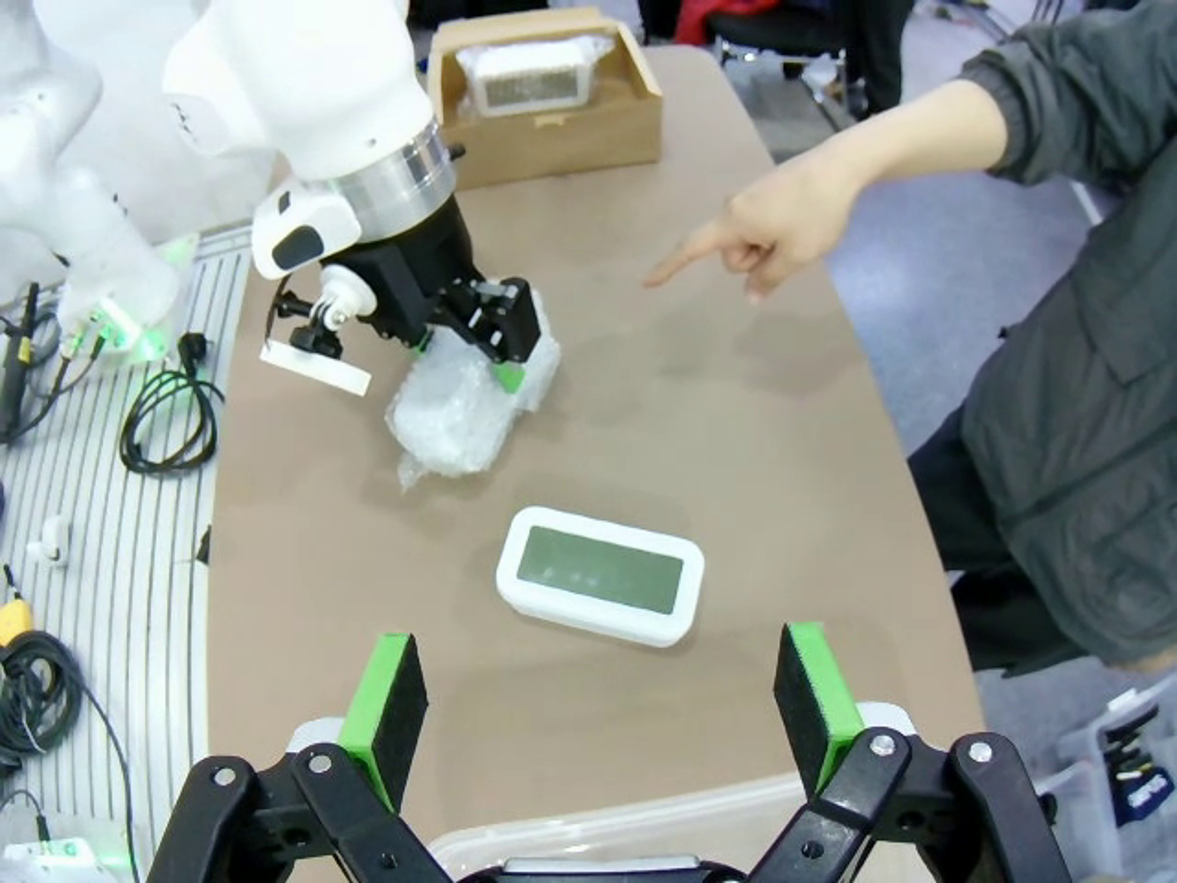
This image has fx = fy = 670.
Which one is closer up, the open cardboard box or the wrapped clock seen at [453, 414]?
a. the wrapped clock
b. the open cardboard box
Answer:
a. the wrapped clock
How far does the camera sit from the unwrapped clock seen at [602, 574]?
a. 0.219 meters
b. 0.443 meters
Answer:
b. 0.443 meters
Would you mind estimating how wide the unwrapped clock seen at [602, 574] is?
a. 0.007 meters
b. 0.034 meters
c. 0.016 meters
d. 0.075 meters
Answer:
d. 0.075 meters
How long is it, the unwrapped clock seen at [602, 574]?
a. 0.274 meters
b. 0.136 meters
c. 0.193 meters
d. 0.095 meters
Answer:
b. 0.136 meters
